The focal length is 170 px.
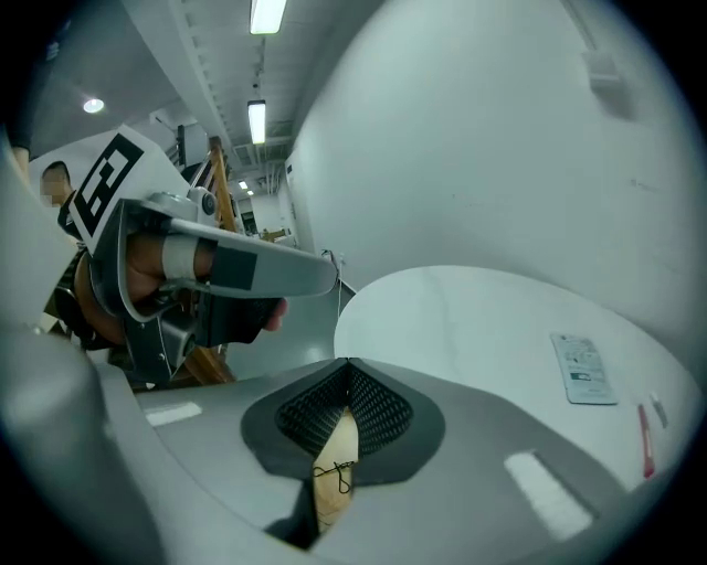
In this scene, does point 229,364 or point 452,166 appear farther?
point 229,364

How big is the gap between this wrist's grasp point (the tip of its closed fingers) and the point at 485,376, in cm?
21.1

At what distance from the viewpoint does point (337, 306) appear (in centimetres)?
170.4

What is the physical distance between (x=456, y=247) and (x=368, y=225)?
66.5 cm

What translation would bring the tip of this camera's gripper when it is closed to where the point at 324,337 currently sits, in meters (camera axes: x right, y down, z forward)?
(-0.199, 0.434, 1.224)

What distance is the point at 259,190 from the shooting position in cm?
408.1

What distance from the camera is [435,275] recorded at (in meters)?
0.45

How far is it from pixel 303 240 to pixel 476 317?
11.036ft

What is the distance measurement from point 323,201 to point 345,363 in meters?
1.96

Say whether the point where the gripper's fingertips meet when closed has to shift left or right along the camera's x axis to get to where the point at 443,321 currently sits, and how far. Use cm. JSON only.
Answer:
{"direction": "right", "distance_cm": 18.0}

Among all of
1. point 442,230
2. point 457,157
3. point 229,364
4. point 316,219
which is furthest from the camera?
point 316,219

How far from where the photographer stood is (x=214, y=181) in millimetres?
1790

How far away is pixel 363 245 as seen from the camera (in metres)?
1.27

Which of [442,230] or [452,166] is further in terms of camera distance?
[442,230]

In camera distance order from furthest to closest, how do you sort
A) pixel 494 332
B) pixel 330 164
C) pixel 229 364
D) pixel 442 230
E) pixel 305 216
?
pixel 305 216 → pixel 330 164 → pixel 229 364 → pixel 442 230 → pixel 494 332

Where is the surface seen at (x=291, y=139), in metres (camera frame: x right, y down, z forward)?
(-1.082, -2.606, 2.492)

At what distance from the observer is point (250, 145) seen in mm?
2405

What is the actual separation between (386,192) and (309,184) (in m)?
1.63

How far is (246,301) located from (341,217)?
1.49 metres

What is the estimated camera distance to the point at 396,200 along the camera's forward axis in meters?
0.82

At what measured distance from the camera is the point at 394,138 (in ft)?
2.19

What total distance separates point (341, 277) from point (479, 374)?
177.9 cm

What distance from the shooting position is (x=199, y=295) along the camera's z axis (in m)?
0.10

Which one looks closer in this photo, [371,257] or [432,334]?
[432,334]

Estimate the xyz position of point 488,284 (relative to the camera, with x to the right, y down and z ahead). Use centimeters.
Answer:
(36.7, 1.5, 36.3)

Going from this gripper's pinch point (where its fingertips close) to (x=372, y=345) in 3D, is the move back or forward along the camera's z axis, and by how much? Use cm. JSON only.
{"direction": "forward", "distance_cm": 14.5}

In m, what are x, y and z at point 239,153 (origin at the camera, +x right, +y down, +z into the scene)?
(-2.305, -2.623, 2.633)
